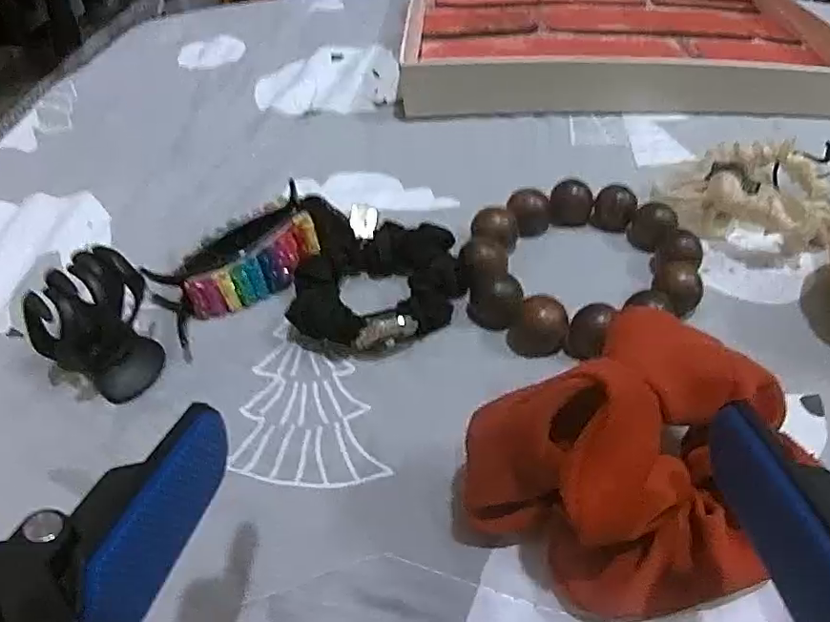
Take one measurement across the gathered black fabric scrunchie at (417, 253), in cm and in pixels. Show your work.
Real size ≈ 6.2 cm
Edges: (298, 268), (454, 299)
Size in pixels = √((454 - 298)² + (299 - 268)²) = 159 px
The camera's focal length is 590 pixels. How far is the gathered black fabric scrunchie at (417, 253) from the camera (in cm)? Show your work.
Distance from the camera = focal length · real size / size in pixels = 590 · 6.2 / 159 = 23.0 cm
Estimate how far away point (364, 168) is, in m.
0.30
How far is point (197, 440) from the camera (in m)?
0.09
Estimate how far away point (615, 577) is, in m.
0.12
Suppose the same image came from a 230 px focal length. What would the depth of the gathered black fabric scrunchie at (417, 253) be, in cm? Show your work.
Distance from the camera = focal length · real size / size in pixels = 230 · 6.2 / 159 = 9.0 cm
